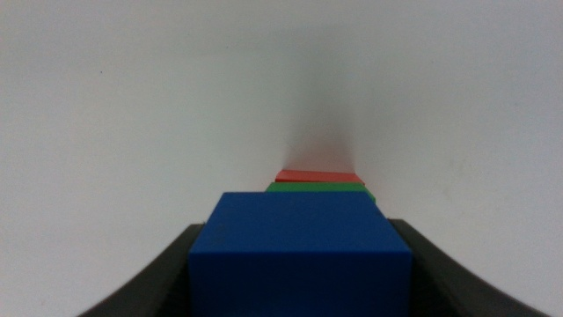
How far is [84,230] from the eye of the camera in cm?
26.3

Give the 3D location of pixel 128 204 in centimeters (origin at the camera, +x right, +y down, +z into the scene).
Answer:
(-9.6, 2.9, 26.2)

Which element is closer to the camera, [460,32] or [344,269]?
[344,269]

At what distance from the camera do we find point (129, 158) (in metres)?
0.261

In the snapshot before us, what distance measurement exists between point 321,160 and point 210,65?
0.096m

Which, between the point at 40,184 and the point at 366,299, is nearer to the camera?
the point at 366,299

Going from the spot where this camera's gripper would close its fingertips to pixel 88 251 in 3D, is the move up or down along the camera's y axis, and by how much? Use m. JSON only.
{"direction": "down", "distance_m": 0.028}

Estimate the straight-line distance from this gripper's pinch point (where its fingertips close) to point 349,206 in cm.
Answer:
2.7

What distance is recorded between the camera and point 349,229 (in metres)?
0.110

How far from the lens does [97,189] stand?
26.2cm

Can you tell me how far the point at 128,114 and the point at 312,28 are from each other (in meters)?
0.133

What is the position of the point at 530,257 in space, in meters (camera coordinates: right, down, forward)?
(0.166, 0.063, 0.259)

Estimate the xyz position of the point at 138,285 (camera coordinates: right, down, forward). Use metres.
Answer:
(-0.030, 0.027, 0.088)

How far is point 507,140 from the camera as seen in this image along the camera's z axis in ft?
0.842

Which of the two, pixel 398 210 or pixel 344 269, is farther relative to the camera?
pixel 398 210

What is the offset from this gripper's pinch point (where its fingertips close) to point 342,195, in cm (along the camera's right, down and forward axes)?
(1.7, -1.9, 2.6)

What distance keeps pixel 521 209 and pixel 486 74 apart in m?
0.090

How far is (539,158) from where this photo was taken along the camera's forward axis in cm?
25.7

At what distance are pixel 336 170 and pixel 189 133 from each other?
99mm

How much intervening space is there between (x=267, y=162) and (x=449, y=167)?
0.384 ft

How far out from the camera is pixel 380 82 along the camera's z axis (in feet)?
0.842

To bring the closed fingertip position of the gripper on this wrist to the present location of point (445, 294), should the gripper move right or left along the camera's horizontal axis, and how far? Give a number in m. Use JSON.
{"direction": "right", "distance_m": 0.028}

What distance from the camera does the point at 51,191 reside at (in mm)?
264

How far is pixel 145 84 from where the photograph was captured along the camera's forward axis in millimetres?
261

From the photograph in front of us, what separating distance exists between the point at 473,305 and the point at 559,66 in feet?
0.804
